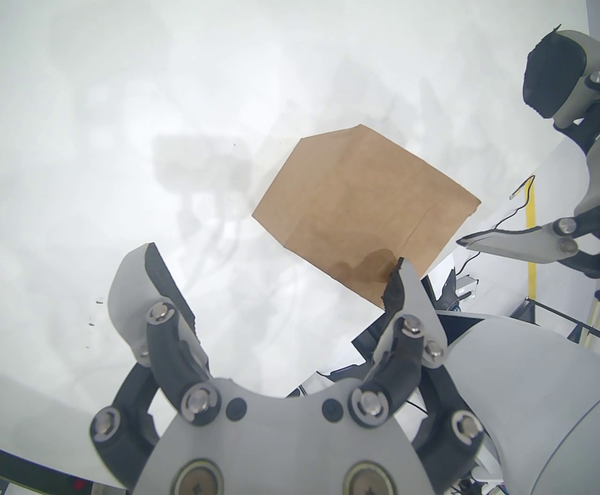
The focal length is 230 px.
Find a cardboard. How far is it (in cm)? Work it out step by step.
Pixel: (350, 201)
Endpoints: (324, 272), (404, 149)
Apparent size = sqrt((404 - 324)**2 + (272 - 149)**2) = 147 px
Physical size ~ 7.7 cm
Depth = focal length * physical size / apparent size = 230 * 7.7 / 147 = 12.0 cm
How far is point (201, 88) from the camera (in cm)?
15.2
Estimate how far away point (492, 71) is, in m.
0.235
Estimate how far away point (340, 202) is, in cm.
12.1
